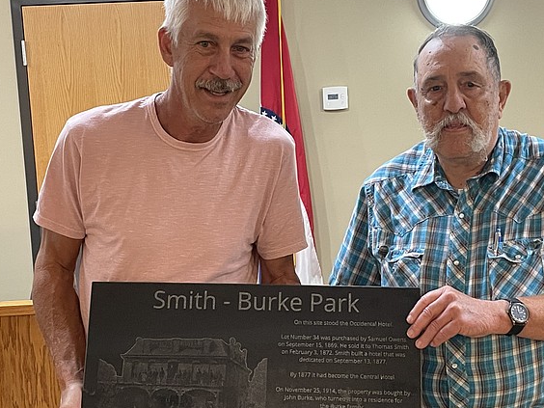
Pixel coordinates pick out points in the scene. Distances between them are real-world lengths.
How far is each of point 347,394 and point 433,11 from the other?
304 centimetres

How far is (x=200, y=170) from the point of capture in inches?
59.3

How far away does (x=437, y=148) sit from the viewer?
5.06 feet

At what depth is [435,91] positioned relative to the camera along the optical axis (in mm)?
1553

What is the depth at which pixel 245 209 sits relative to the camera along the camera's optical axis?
1.52m

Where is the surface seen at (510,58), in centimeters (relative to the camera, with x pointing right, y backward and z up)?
(124, -411, 76)

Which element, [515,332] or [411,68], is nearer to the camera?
[515,332]

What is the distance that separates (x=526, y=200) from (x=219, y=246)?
59cm

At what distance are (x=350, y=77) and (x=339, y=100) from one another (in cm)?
14

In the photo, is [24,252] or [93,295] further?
[24,252]

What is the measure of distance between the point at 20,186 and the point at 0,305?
223 centimetres

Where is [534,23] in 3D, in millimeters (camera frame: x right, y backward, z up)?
(1356, -4092, 931)

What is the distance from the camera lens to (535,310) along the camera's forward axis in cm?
140

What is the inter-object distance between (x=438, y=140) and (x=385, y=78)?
2.67 metres

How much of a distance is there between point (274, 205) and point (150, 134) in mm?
272

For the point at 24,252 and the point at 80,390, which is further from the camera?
the point at 24,252

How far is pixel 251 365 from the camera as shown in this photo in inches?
54.8

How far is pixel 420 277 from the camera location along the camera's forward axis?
60.1 inches

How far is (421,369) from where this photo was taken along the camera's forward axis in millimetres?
1364

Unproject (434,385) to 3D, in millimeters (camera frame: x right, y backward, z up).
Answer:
(312, -1508, -348)

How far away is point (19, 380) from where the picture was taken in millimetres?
2189
